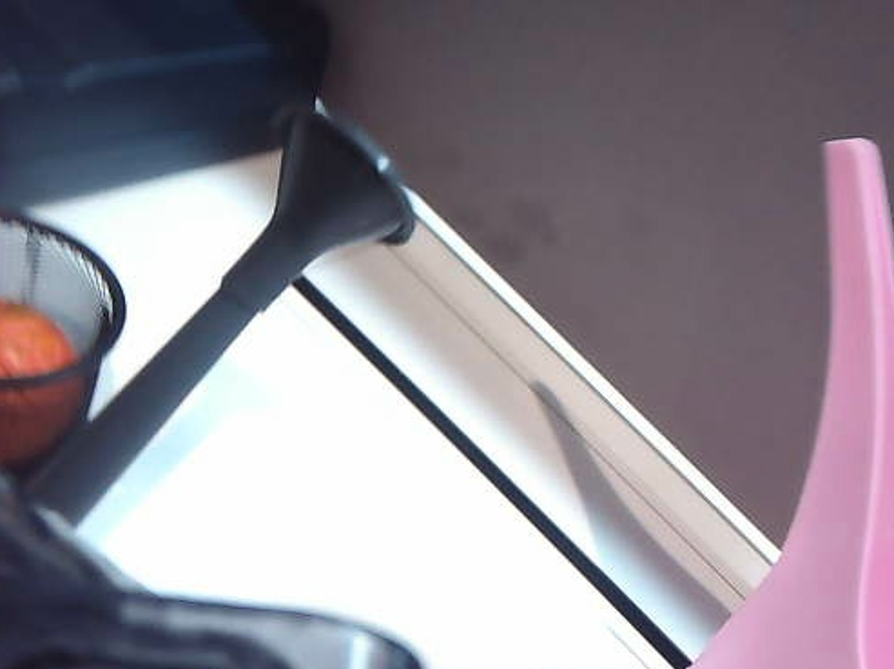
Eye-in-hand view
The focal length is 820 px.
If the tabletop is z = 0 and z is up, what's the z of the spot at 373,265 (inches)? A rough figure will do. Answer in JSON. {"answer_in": 0}
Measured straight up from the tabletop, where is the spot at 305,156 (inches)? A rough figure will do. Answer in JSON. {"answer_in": 9}
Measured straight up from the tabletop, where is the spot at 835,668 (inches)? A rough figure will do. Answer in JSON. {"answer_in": 7}
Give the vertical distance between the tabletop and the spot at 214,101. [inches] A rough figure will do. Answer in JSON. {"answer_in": 2}
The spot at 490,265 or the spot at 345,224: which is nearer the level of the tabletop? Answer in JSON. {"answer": "spot at 490,265"}
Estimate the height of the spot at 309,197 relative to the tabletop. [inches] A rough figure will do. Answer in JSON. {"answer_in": 8}
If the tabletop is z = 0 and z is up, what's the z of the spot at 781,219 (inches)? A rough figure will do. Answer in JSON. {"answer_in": 8}
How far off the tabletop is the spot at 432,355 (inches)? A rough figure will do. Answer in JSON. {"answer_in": 0}
